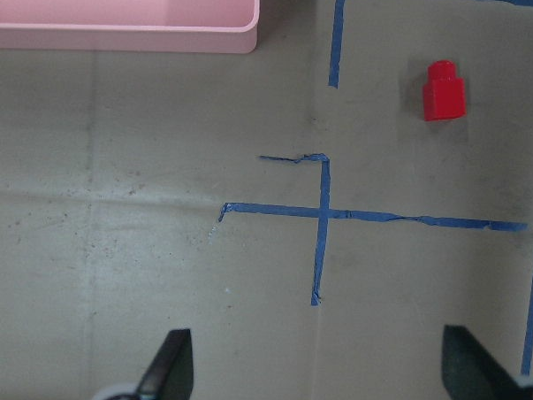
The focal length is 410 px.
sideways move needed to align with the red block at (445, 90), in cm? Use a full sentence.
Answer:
The left/right gap between the gripper fingers and the red block at (445, 90) measures 14.5 centimeters to the right.
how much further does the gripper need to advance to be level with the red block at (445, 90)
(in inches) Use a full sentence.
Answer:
Depth-wise, along the approach, the red block at (445, 90) lies in front of the fingers by 10.2 inches.
